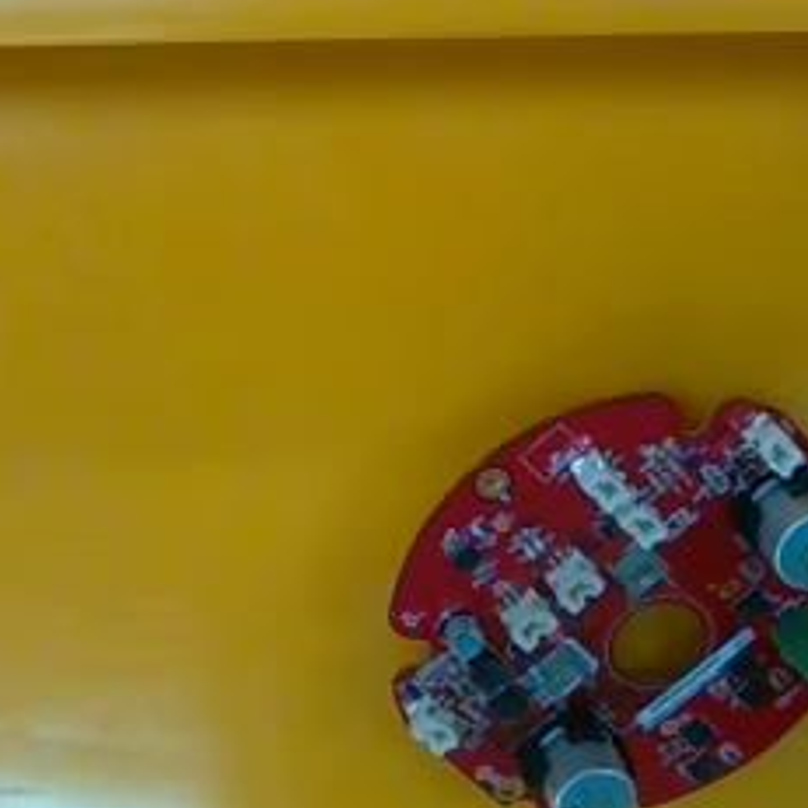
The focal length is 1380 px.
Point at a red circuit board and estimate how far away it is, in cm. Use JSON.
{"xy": [526, 526], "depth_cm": 24.7}
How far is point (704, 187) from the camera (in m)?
0.244
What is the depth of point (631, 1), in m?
0.175
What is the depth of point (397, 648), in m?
0.269
